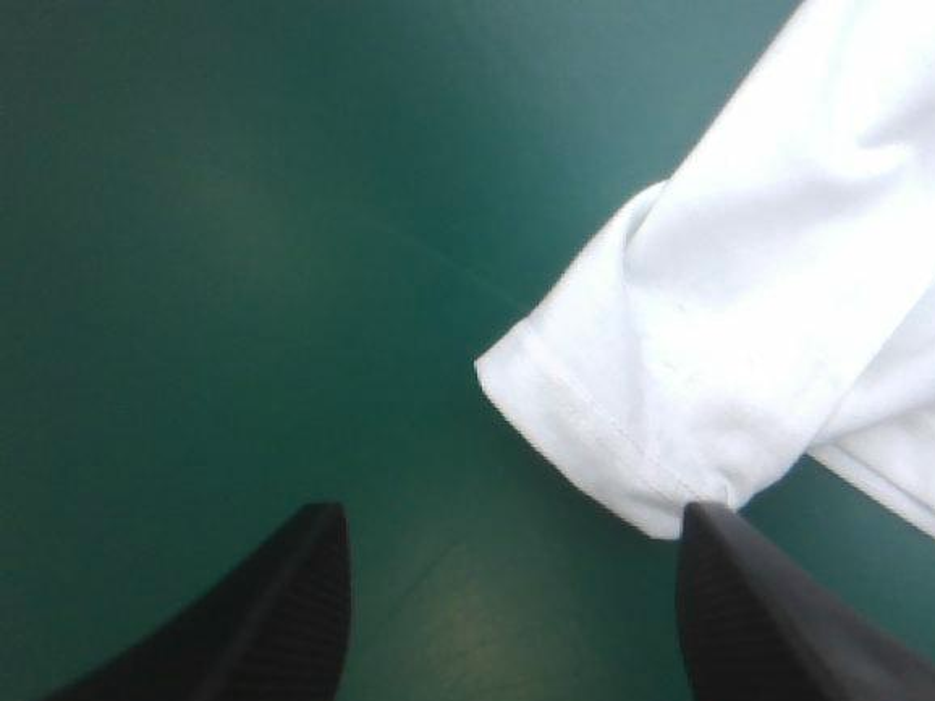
To line the gripper up with the sleeve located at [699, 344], it needs to move five centimetres to the right.
Ignoring sideways offset, the sleeve is ahead of the fingertips along the gripper's axis by twelve centimetres.
